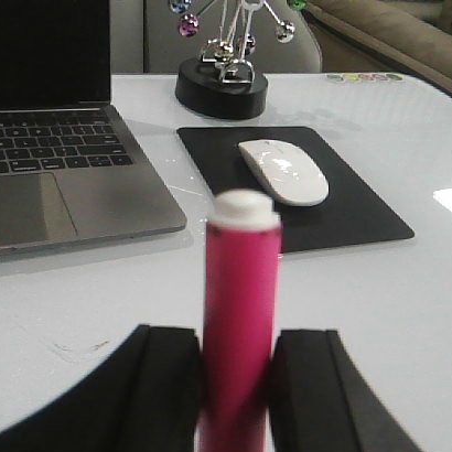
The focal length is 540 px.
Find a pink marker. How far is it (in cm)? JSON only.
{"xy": [243, 247], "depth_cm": 9.6}
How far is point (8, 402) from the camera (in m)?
0.280
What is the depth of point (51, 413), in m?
0.080
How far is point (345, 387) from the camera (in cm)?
9.3
